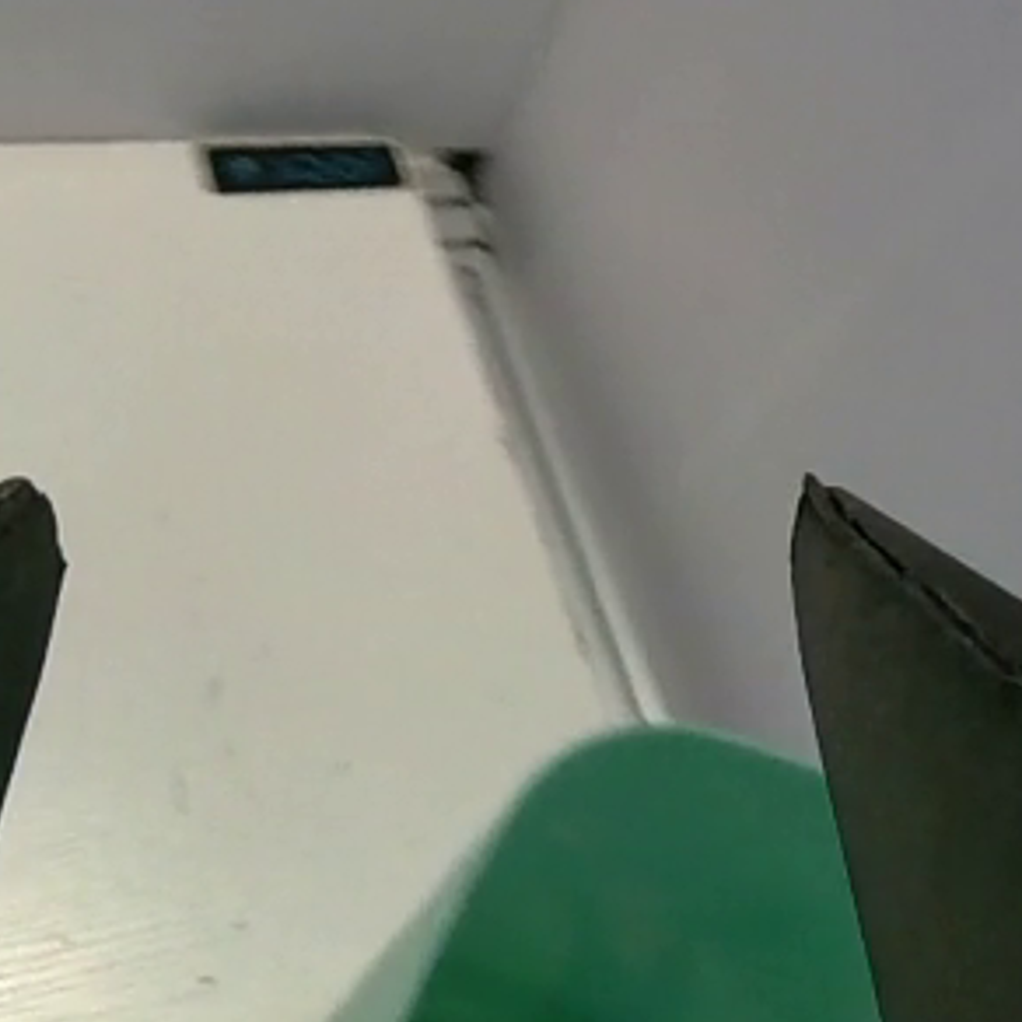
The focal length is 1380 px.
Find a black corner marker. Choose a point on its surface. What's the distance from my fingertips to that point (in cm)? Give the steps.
Where the fingertips would meet: at (422, 517), depth ~ 14.9 cm
Black corner marker: at (243, 169), depth ~ 70.8 cm
Forward = object depth - fingertip depth = 70.8 - 14.9 = 55.9 cm
Right of the fingertips ~ -11.6 cm
Down from the fingertips ~ -11.7 cm
Straight-line distance = sqrt(forward**2 + right**2 + down**2) = sqrt(55.9**2 + (-11.6)**2 + (-11.7)**2) = 58.3 cm
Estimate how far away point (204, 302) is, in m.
0.656
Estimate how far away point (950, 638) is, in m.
0.100
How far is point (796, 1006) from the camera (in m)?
0.396
